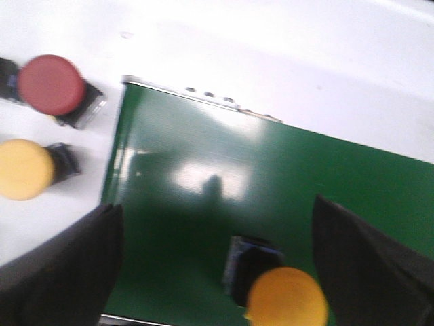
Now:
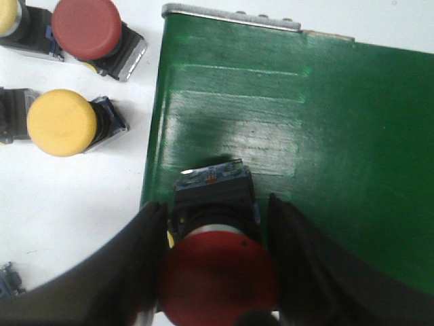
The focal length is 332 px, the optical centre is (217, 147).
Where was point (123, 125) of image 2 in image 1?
[76, 170]
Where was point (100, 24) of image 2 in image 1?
[66, 86]
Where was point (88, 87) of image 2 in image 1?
[44, 130]
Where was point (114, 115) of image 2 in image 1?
[69, 161]
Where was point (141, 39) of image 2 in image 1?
[100, 94]
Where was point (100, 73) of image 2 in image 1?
[61, 123]
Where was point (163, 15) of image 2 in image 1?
[121, 82]
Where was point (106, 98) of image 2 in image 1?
[62, 144]
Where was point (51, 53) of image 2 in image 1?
[10, 99]
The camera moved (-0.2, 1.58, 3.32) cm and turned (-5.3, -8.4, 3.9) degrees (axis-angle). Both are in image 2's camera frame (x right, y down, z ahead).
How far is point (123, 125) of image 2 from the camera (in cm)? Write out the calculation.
Same point in image 1: (76, 170)
Lens distortion: small
Corrected for the turn = (76, 170) rotated by (5.3, 8.4, -3.9) degrees = (132, 146)
Parallax in y = 146 − 125 = 21 px
Pixels from centre = 146 − 147 = -1 px
Depth = (focal length × move down − pixels from centre × move ahead) / parallax = (332 × 1.58 − (-1) × 3.32) / 21 = (524.56 − (-3.32)) / 21 = 527.88 / 21 = 25.1 cm
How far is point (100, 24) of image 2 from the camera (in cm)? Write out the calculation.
Same point in image 1: (66, 86)
Lens distortion: small
Corrected for the turn = (66, 86) rotated by (5.3, 8.4, -3.9) degrees = (115, 66)
Parallax in y = 66 − 24 = 42 px
Pixels from centre = 66 − 147 = -81 px
Depth = (focal length × move down − pixels from centre × move ahead) / parallax = (332 × 1.58 − (-81) × 3.32) / 42 = (524.56 − (-268.92)) / 42 = 793.48 / 42 = 18.9 cm
